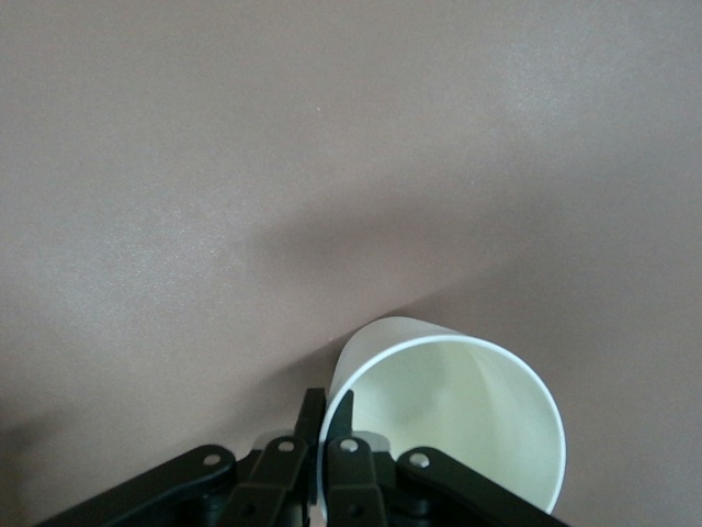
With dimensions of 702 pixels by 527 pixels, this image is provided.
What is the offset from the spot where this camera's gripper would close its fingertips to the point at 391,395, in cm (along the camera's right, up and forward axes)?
(2.8, 0.0, 4.4)

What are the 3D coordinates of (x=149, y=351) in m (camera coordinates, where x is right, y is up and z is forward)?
(-0.097, -0.040, 0.201)

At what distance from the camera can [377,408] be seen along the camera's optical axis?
0.21m

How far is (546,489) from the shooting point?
137 millimetres

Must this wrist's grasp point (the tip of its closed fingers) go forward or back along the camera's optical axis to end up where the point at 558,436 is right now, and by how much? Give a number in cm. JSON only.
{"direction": "back", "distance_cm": 2.9}

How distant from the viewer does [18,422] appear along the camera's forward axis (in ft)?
0.65

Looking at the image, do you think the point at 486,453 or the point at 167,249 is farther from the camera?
the point at 167,249

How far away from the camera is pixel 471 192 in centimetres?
21.0

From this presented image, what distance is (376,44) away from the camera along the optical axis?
0.662ft

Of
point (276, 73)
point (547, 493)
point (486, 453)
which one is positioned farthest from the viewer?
point (276, 73)

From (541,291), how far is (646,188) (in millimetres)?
77

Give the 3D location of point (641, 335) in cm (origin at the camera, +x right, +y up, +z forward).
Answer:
(15.2, -3.6, 22.3)

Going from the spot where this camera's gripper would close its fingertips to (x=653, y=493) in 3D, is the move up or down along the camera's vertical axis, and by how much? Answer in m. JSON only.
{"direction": "down", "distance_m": 0.060}

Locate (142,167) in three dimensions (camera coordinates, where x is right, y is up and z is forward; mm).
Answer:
(-98, 47, 196)

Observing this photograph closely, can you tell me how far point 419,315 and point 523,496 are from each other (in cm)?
9.0

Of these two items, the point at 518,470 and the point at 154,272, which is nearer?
the point at 518,470

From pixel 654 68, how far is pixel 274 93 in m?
0.19

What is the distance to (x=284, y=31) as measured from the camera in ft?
0.65

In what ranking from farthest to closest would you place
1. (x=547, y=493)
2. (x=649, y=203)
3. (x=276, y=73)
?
(x=649, y=203)
(x=276, y=73)
(x=547, y=493)

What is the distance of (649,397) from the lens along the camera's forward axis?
22.6cm

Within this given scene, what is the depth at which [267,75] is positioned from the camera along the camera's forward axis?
0.651 ft

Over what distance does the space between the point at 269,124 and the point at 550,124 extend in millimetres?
139

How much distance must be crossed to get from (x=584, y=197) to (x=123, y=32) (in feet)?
0.77

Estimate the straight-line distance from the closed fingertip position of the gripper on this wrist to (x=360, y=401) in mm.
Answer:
45

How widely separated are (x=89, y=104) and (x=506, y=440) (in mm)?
230

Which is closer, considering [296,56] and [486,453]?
[486,453]

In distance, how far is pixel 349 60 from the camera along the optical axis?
201 mm
